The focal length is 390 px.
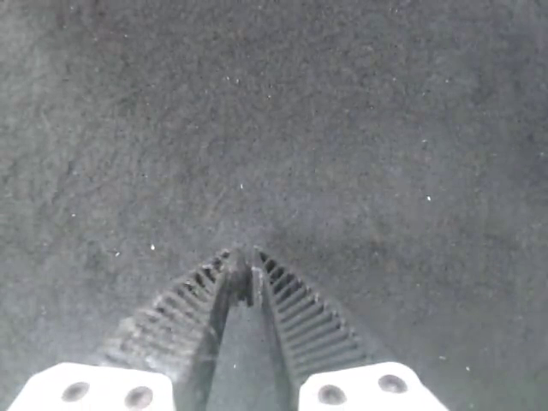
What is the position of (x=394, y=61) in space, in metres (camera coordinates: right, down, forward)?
(0.046, -0.050, 0.142)

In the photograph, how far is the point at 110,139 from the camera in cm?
14.2

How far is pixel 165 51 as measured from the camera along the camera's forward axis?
0.474 ft

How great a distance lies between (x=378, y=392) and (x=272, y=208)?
0.247ft

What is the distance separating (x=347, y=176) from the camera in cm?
13.9

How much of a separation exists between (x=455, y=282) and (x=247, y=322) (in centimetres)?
7.3

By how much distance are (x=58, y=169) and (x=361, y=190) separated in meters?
0.110

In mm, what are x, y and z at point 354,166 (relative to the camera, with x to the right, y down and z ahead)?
(30, -12, 140)

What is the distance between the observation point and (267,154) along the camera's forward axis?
0.461ft

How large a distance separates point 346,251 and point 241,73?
2.95 inches

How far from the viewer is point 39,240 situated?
0.461 feet

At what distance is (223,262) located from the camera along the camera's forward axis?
0.116m

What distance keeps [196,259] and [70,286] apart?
4.6 cm

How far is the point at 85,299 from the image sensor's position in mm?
138

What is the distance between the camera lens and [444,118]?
5.52 inches

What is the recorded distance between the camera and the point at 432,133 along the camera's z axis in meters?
0.140

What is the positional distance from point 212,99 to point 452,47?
8.8cm

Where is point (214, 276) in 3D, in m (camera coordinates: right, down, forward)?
(-0.016, 0.022, 0.111)
